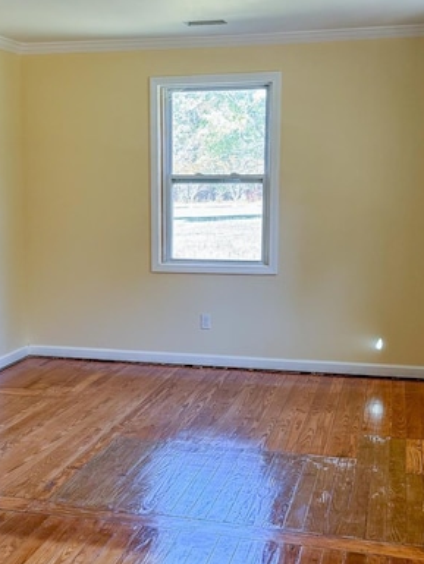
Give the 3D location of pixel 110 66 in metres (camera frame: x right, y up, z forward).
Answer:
(-0.79, 1.65, 5.94)

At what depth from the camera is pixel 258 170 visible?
230 inches

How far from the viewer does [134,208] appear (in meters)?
6.04

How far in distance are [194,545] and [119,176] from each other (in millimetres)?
3604

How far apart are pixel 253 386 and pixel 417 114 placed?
2202 millimetres

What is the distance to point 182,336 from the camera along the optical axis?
6083 mm

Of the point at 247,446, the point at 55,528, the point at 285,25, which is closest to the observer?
the point at 55,528

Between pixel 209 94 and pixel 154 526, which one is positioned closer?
pixel 154 526

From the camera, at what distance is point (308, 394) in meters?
5.26

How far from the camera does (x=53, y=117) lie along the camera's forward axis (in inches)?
239

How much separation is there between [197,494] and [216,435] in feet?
2.85

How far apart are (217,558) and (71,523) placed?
68cm

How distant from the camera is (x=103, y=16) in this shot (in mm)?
4948

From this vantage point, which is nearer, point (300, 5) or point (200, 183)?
point (300, 5)

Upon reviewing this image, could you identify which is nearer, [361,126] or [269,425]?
[269,425]

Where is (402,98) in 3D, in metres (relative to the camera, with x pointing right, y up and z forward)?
(1.31, 1.26, 5.54)

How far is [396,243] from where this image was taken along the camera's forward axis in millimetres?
5649

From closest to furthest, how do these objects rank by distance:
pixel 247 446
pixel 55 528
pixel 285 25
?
pixel 55 528 < pixel 247 446 < pixel 285 25

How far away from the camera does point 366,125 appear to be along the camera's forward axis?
5.61 m

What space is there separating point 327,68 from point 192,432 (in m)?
2.84

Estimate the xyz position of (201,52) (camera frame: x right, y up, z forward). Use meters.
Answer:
(-0.09, 1.70, 5.80)

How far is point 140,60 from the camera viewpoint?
589 centimetres

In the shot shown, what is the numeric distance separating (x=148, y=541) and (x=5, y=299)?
3323 mm
